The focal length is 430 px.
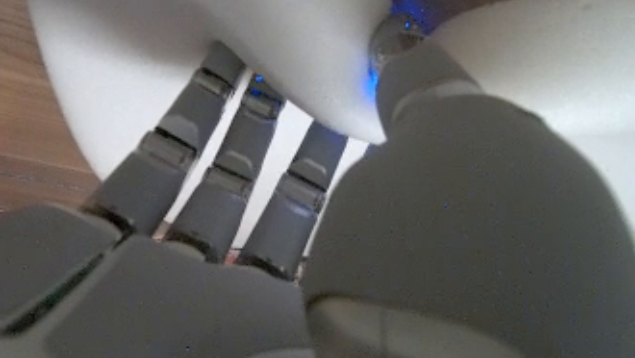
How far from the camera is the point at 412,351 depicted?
1.79 inches

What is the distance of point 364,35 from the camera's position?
0.111 metres

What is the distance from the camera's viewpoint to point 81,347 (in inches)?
2.17

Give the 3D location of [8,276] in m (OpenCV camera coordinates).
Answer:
(-0.044, 0.013, 0.058)

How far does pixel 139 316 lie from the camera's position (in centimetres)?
6.0

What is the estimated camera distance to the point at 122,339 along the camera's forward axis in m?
0.057

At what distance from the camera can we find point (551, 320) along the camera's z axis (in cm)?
4.5

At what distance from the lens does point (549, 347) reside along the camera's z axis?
0.142ft

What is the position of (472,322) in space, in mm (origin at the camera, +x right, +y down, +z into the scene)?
(15, 13, 44)

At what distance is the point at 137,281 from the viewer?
0.208 feet

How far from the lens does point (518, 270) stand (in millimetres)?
47

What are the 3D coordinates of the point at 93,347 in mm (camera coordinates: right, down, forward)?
(-30, 21, 56)
